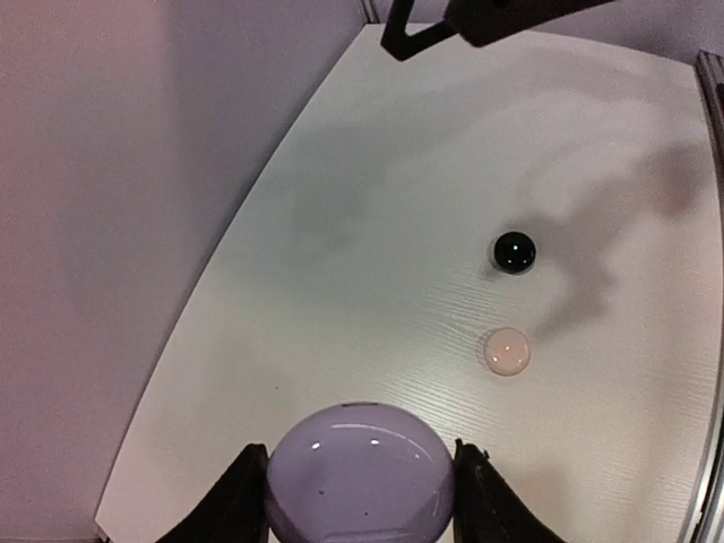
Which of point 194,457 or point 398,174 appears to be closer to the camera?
point 194,457

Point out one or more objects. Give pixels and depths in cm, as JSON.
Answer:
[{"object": "table", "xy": [372, 283], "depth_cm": 46.5}, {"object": "pale puck", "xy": [507, 351], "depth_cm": 36.7}, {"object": "black puck", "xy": [513, 251], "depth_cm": 41.1}, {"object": "lavender charging case", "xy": [360, 487], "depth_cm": 7.7}]

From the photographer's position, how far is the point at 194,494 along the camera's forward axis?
40.3 centimetres

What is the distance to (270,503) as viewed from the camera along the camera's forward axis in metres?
0.078

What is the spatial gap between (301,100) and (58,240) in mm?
486

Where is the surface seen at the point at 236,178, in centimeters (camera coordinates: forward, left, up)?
(58.6, 19.4, 14.0)

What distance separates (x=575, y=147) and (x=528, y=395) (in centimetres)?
34.3

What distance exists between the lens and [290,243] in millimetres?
530

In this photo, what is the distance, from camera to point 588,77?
51.5cm

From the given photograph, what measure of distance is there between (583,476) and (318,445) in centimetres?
36.0

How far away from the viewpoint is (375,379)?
41.1 centimetres

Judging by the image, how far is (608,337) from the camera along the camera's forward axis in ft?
1.153

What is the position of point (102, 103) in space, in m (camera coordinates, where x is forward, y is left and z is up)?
(0.349, 0.295, 0.187)

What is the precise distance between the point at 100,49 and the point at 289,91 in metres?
0.359

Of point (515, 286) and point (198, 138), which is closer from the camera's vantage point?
point (515, 286)

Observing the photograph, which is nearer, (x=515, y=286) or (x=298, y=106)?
(x=515, y=286)

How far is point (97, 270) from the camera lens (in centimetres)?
40.1

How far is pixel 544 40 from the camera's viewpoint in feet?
1.909
